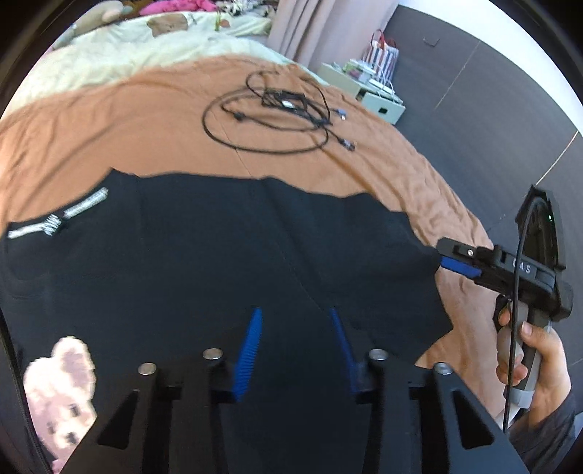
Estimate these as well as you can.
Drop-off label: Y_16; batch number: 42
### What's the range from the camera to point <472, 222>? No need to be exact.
Looks like 0.37 m.

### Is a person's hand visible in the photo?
Yes, on the right.

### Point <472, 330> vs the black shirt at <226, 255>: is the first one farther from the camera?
Yes.

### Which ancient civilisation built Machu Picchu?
Machu Picchu was built by the Inca.

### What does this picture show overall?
A dark garment is spread out on a bed with an orange-brown cover, with black gripper jaws with blue tips in the foreground and a hand holding a black device on the right.

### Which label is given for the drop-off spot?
The drop-off label is Y_16.

